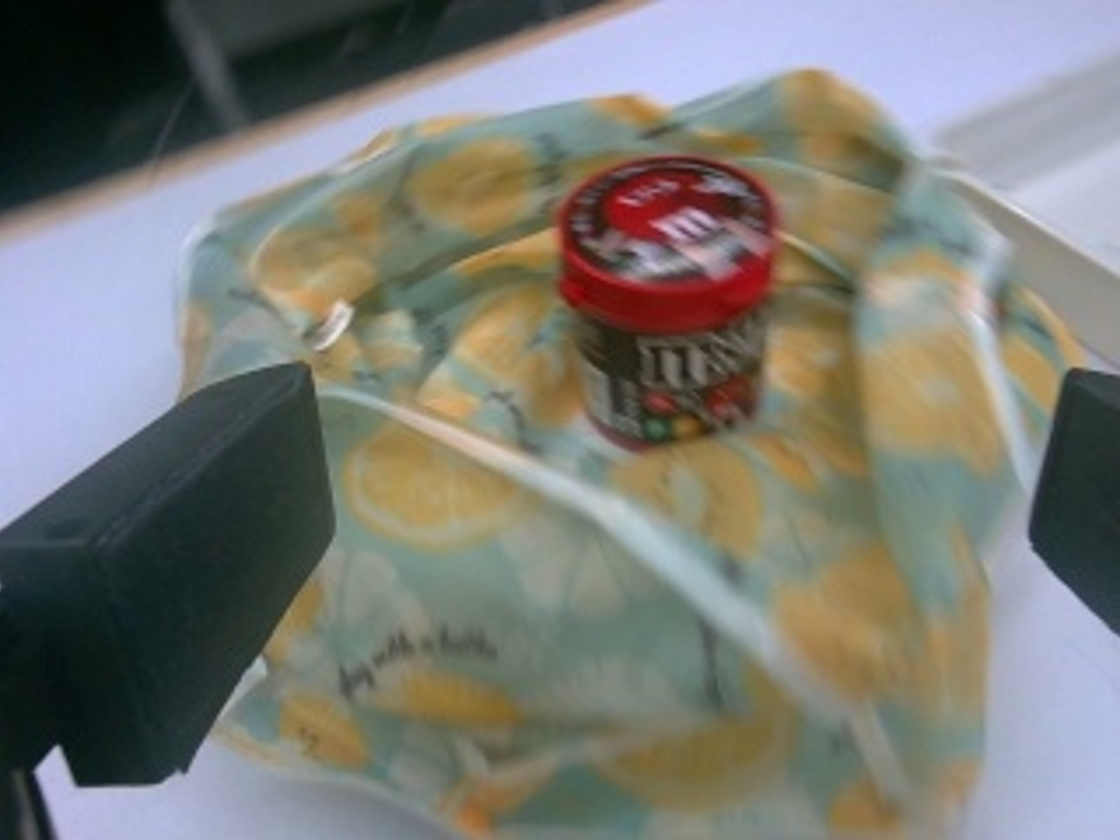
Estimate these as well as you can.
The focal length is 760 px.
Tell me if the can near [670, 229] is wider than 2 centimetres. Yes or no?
yes
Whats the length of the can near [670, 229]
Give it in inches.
about 3.3 inches
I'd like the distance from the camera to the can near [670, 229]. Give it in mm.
about 211 millimetres
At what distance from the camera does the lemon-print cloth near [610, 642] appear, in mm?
about 164 millimetres
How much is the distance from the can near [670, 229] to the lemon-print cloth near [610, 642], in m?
about 0.112 metres
